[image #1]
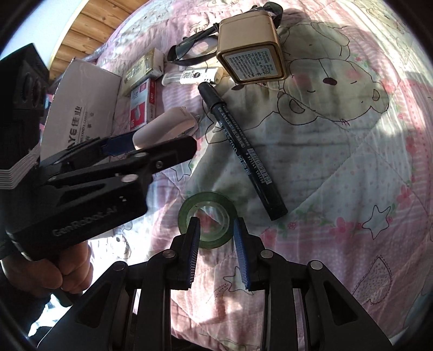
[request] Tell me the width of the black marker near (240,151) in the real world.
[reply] 1.3 centimetres.
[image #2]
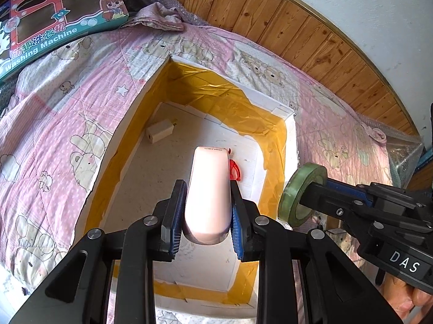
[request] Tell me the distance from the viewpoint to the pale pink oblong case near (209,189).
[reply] 10.1 centimetres.
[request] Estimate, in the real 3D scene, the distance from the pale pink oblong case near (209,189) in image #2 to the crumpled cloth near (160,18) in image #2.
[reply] 48.9 centimetres.
